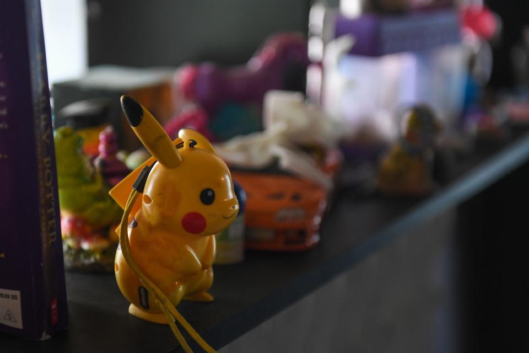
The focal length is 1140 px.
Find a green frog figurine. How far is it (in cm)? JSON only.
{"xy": [84, 207], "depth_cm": 55.1}
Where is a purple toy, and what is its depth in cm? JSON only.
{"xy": [249, 76], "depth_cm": 78.5}
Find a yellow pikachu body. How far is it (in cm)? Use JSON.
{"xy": [173, 216], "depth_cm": 49.0}
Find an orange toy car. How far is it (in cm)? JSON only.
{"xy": [284, 208], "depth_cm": 61.7}
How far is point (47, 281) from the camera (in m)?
0.494
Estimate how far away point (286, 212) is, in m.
0.616
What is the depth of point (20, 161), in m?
0.478
